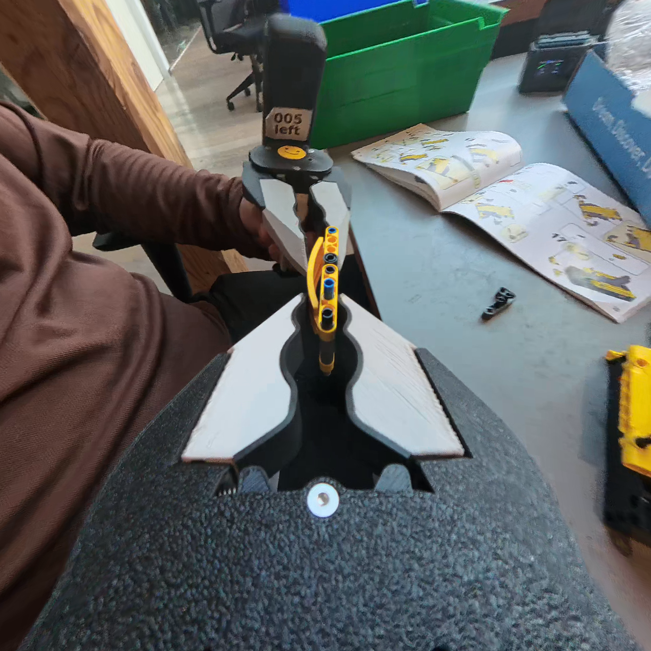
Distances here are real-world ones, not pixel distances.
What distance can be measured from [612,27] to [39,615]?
0.754m

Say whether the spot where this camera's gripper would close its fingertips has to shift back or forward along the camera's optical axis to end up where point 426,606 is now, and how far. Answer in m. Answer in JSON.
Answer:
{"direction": "back", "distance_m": 0.113}

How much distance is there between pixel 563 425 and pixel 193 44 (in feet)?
20.381

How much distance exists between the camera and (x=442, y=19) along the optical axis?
1.430 ft

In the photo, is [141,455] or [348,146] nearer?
[141,455]

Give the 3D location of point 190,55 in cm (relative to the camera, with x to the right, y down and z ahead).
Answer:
(-199.1, -396.4, 401.5)

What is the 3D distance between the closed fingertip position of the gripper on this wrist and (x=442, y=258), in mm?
167

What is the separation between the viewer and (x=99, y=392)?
0.198 meters

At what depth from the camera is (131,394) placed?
209 mm

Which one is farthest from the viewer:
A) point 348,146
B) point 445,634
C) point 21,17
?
point 21,17

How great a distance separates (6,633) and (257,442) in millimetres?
273

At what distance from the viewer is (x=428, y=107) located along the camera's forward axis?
0.402 m

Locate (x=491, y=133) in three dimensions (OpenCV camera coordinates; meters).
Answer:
(0.200, -0.231, 0.328)

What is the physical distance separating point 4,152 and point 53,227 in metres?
0.113

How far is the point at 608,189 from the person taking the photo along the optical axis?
0.930 ft

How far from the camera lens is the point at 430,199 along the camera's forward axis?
0.301 metres

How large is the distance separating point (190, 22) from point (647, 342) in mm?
6550

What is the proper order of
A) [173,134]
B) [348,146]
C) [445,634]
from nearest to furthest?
[445,634]
[348,146]
[173,134]

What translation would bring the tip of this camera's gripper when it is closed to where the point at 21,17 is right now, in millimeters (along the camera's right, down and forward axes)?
(-497, -490, 294)

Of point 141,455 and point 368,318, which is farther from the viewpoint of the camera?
point 368,318

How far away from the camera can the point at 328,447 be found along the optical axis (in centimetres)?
28.0

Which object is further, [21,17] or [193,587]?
[21,17]

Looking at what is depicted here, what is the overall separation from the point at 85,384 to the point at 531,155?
1.681ft

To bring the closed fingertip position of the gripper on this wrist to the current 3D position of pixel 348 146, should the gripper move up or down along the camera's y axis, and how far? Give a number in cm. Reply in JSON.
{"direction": "up", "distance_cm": 25.9}

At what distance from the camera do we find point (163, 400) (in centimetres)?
22.7

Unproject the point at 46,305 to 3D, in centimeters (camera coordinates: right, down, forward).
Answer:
(-20.7, -1.5, 20.2)

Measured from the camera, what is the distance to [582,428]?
169 mm
